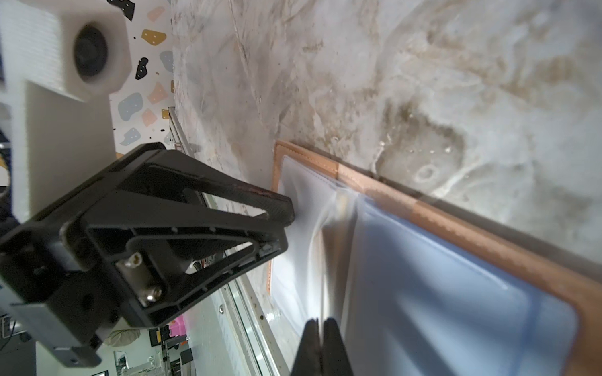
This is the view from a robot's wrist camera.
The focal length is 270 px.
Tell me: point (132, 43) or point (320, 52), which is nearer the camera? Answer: Should be point (320, 52).
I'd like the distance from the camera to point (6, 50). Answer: Maybe 9.4 cm.
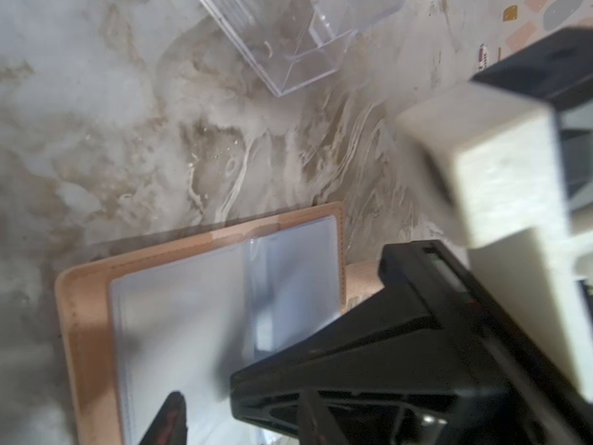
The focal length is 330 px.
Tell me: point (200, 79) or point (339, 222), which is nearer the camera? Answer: Should be point (200, 79).
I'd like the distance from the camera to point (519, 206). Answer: Maybe 8.2 cm.
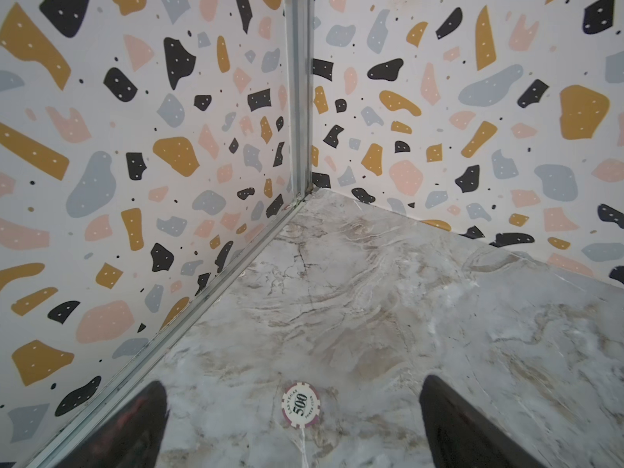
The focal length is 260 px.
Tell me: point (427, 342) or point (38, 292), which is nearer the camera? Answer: Should be point (38, 292).
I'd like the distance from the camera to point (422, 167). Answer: Maybe 45.2 cm.
